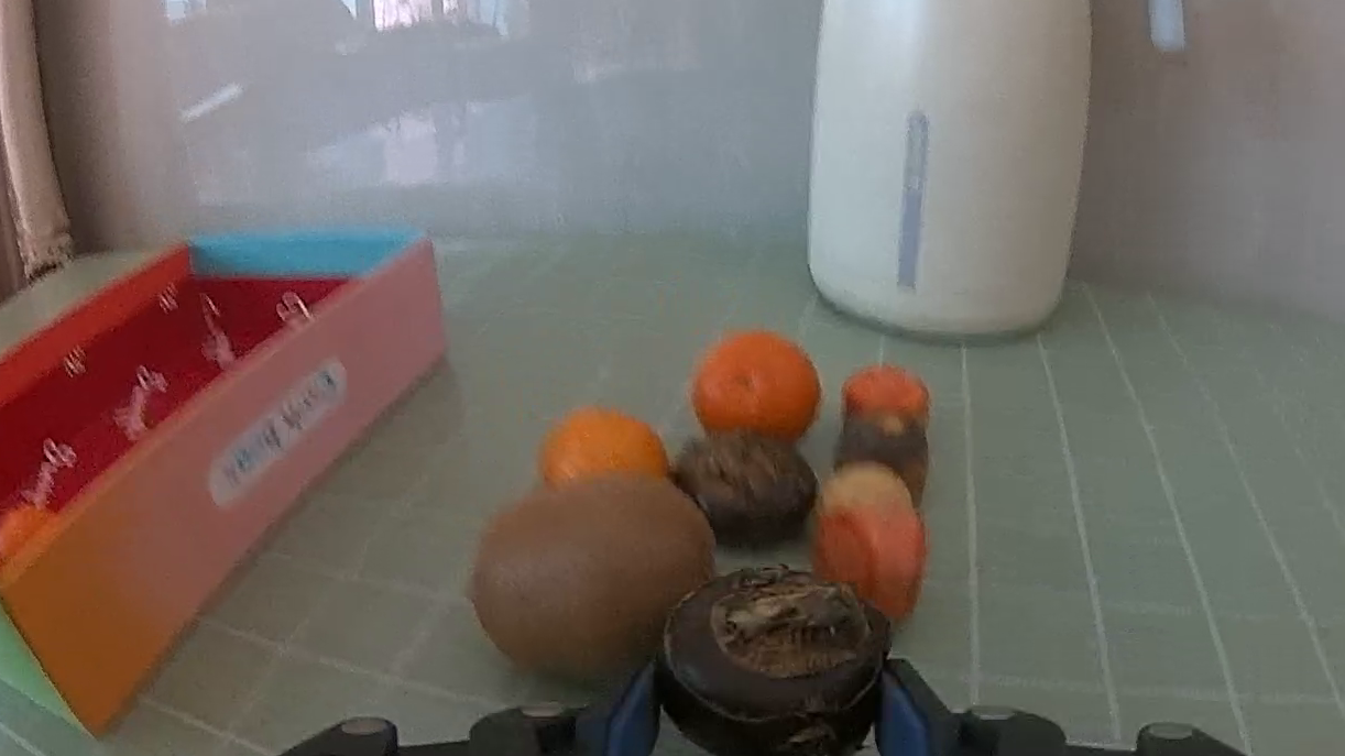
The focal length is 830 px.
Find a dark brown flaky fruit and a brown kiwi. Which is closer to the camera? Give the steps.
Dark brown flaky fruit: at (772, 661), depth: about 12.2 cm
Brown kiwi: at (581, 568), depth: about 17.5 cm
Depths: 12.2 < 17.5
Closer to the camera: dark brown flaky fruit
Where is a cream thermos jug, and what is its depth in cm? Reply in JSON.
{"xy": [954, 46], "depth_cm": 29.0}
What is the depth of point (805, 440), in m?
0.289
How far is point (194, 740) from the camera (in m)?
0.169
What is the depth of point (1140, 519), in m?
0.252
